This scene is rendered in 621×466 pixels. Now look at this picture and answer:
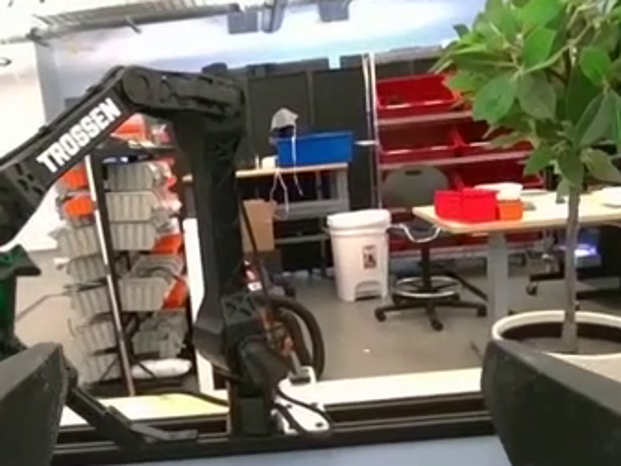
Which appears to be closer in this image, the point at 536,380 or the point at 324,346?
the point at 536,380

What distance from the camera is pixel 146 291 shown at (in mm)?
2566

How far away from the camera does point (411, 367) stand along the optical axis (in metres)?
2.845

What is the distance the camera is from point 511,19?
528 millimetres

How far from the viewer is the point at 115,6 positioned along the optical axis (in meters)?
4.739

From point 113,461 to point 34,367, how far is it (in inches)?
23.73

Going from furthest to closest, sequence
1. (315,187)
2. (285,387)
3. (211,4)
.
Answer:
(211,4) → (315,187) → (285,387)

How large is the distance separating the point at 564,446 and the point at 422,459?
56.7cm

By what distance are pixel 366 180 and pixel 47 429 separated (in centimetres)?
385.9

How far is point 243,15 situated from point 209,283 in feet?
15.699

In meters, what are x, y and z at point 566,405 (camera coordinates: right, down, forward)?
(0.036, 0.025, 0.090)

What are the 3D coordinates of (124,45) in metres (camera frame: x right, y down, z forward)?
(-1.602, -1.614, 5.007)

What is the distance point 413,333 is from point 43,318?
8.032ft

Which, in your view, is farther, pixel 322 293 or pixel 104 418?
pixel 322 293

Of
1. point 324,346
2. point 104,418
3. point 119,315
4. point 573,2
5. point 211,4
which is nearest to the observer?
point 573,2

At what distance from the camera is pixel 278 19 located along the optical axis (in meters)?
4.899

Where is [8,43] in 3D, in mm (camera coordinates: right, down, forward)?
(-2482, -1567, 4635)

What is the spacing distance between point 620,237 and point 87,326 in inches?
109.14

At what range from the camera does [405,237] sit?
146.35 inches

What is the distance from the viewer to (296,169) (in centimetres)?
377.0

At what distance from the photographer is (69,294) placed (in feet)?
8.233

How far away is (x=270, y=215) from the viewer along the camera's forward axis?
367.8 cm

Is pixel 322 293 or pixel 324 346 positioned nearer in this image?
pixel 324 346
